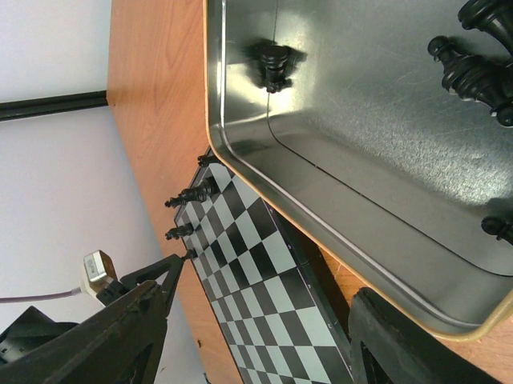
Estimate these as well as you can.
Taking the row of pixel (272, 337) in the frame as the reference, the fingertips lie above it.
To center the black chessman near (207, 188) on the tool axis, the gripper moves 56 mm to the left and 77 mm down.
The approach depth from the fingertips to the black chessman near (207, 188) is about 221 mm.
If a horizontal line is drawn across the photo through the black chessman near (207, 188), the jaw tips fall below it.
